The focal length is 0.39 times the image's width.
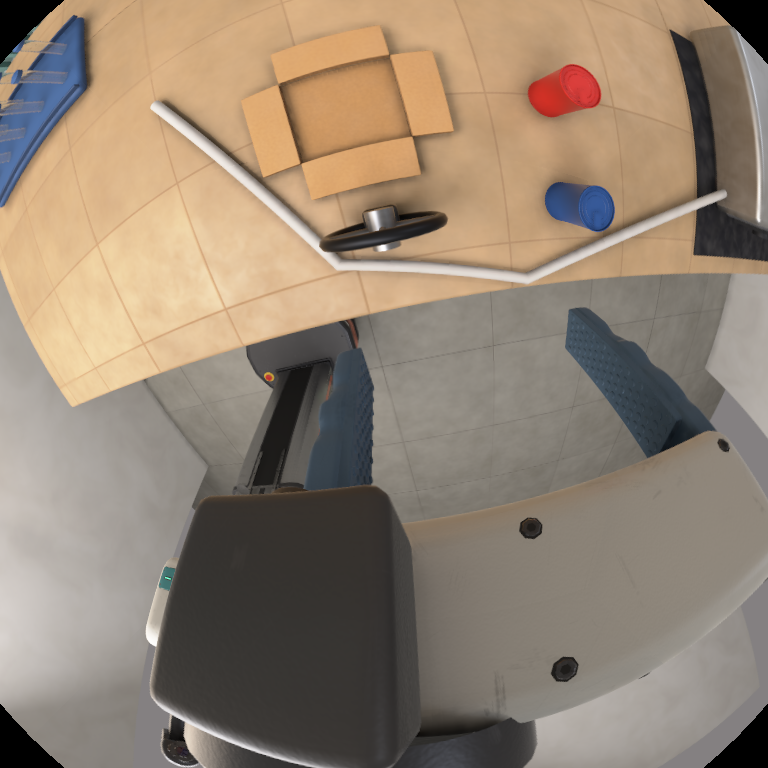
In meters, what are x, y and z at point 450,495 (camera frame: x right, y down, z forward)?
(0.551, 0.923, 2.337)

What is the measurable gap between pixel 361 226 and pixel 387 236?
0.14 m

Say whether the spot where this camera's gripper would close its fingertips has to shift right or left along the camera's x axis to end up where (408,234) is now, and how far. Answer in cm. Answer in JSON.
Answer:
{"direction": "right", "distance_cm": 3.1}

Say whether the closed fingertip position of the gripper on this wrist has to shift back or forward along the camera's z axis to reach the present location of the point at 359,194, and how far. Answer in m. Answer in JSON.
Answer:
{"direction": "forward", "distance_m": 0.243}

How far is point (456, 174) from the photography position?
35.8 centimetres

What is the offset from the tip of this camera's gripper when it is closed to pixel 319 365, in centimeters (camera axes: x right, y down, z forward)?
(-26.4, -7.0, 110.5)

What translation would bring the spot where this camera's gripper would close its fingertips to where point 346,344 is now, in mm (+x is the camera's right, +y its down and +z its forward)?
(-147, -154, 1084)

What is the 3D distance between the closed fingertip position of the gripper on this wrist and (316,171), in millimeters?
365

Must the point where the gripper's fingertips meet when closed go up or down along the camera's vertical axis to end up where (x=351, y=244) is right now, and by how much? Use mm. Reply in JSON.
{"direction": "up", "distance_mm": 132}

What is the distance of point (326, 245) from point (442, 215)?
0.13 metres

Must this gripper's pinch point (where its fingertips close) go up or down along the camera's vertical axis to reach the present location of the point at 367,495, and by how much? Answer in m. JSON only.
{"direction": "down", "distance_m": 0.022}

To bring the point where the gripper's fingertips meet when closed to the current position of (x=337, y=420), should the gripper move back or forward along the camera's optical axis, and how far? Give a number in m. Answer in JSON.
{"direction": "back", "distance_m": 0.042}

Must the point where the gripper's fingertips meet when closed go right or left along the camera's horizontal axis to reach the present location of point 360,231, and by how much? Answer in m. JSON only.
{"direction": "left", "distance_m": 0.022}

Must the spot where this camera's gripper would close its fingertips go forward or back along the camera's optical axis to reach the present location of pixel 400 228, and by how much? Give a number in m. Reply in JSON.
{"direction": "forward", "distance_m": 0.130}

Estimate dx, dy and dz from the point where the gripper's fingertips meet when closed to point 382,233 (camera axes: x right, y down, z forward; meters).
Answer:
(0.005, -0.138, 0.131)

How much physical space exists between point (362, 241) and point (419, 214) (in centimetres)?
13.8

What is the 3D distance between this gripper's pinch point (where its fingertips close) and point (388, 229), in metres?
0.20

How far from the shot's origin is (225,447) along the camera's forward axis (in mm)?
1974

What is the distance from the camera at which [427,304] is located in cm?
137.0

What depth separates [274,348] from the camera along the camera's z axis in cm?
122.3
